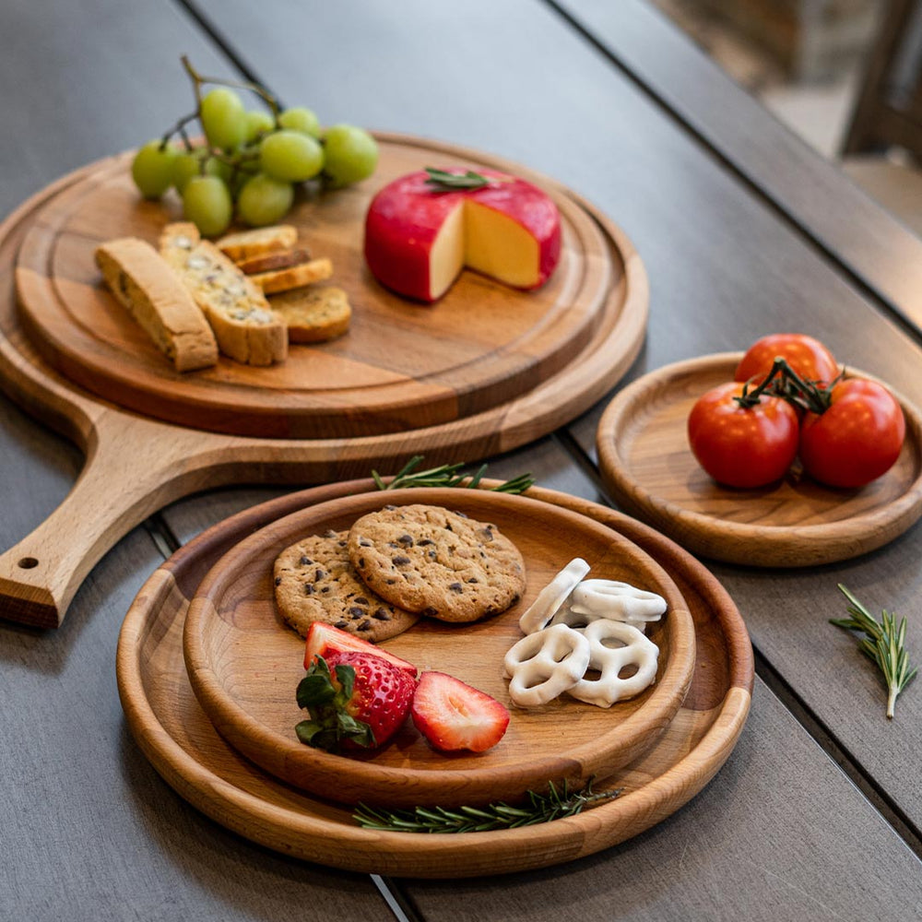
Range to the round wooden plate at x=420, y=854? 63.4 cm
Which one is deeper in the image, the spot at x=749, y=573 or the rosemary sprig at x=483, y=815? the spot at x=749, y=573
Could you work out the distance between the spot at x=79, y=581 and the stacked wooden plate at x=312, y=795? 16.0 cm
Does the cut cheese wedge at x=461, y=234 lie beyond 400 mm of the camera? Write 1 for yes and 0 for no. 1
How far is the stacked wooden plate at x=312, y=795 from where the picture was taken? 66.4 cm
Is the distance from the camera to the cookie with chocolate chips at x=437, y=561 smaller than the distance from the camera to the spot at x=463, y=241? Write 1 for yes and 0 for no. 1
